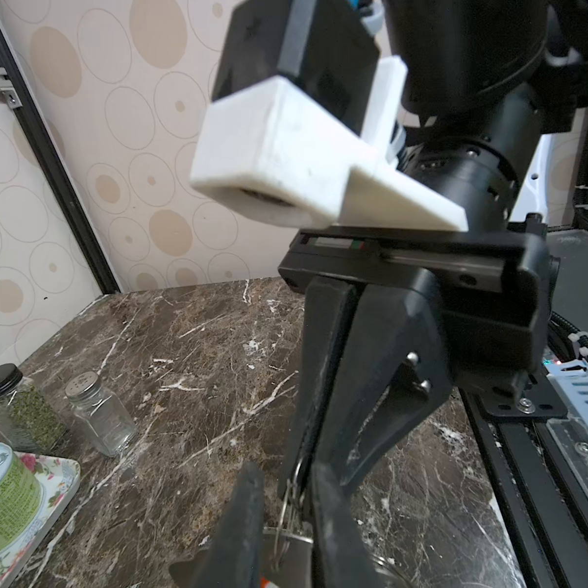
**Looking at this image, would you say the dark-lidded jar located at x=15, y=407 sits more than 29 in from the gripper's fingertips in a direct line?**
No

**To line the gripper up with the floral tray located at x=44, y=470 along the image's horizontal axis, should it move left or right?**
Left

